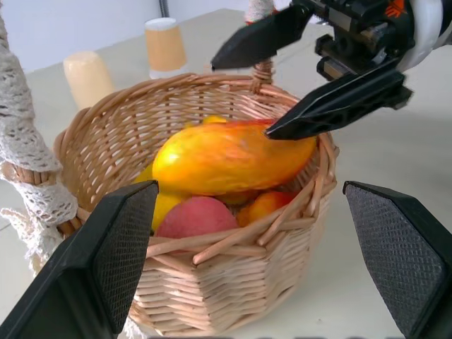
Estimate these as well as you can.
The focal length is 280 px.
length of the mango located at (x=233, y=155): 4.4 inches.
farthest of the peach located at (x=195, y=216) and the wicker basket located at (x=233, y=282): The peach.
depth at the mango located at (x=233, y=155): 7.1 inches.
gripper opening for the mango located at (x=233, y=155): 1.9 inches.
